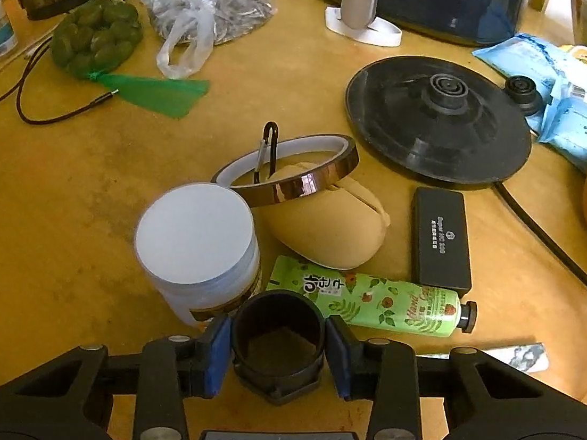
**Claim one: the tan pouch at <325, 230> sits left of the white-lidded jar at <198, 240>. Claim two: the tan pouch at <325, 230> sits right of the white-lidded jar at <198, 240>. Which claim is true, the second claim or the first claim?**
the second claim

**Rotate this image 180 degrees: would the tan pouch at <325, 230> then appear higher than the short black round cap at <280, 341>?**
no

